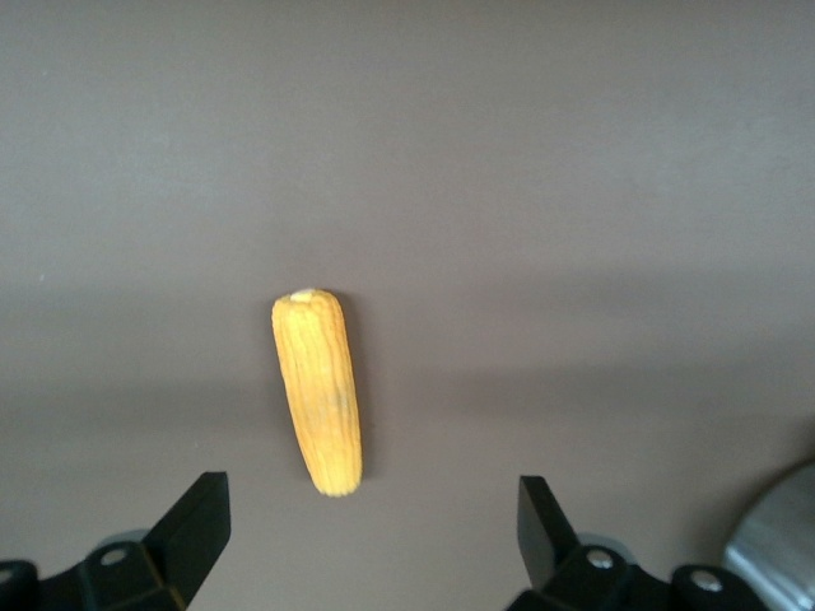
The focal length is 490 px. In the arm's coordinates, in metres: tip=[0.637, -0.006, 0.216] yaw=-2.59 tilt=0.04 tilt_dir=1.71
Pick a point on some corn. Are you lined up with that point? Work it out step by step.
Corn: at (307, 317)
Spot straight below the gripper: (398, 340)
Offset right in the picture ≈ -0.060 m
Offset up in the picture ≈ 0.026 m
Picture right, in the arm's axes = (cos(yaw), sin(yaw)) = (cos(-2.59), sin(-2.59)) = (-0.852, -0.524)
Picture up, in the arm's axes = (-sin(yaw), cos(yaw)) = (0.524, -0.852)
Move = offset right × picture right + offset up × picture up = -0.060 × (-0.852, -0.524) + 0.026 × (0.524, -0.852) = (0.065, 0.009) m
Target = tip + move = (0.637, -0.006) + (0.065, 0.009) = (0.702, 0.003) m
Distance to move = √(0.065² + 0.009²) = 0.066 m
Lined up (within 0.02 m)? 0.066 ≥ 0.02, so no
